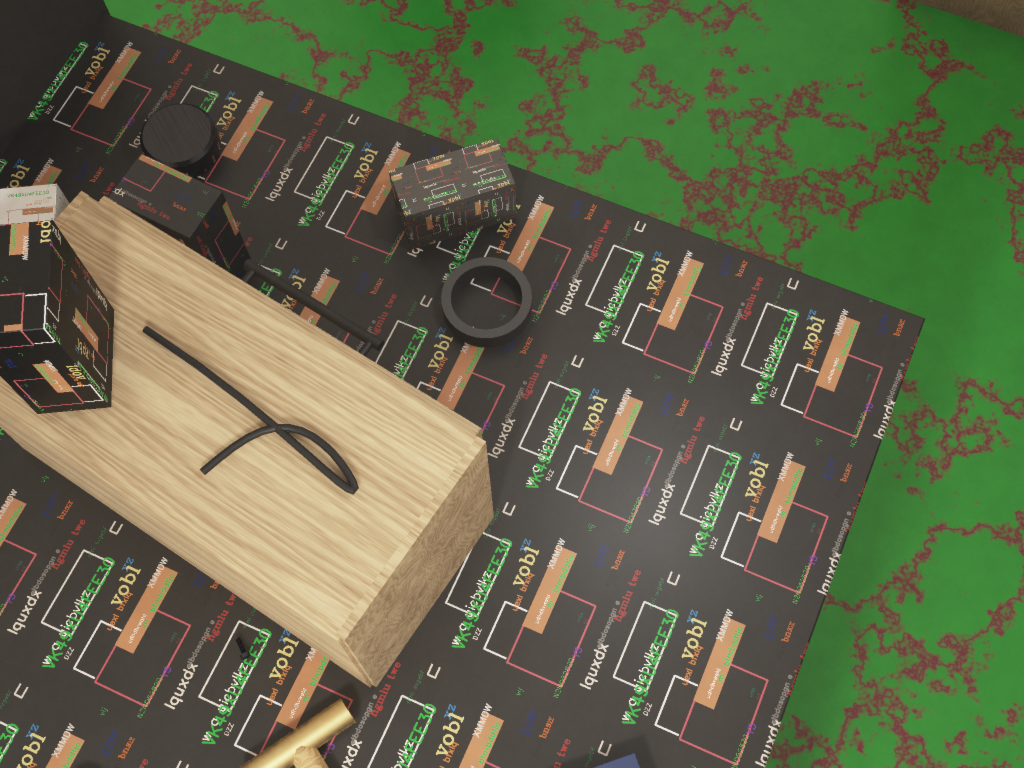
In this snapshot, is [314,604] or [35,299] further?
[314,604]

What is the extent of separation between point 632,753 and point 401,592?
0.268m

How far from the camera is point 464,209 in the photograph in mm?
1380

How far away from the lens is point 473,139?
7.579ft

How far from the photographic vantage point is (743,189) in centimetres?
226.0

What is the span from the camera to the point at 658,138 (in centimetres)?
230.4

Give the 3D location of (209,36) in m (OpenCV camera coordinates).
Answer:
(-0.564, -0.648, 2.409)

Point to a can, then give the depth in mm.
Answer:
(181, 139), 1440 mm

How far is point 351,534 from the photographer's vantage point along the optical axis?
1.069m

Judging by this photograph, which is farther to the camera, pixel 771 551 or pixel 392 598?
pixel 771 551

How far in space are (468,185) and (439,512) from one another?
42.3 centimetres

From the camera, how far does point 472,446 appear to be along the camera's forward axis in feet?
3.596

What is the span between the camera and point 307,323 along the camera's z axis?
3.794ft

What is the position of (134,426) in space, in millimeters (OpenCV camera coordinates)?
(-324, 37, 1109)

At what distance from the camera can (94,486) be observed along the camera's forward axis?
1200 millimetres

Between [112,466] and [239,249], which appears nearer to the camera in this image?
[112,466]

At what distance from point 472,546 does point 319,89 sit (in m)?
1.320

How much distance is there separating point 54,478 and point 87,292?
322 mm
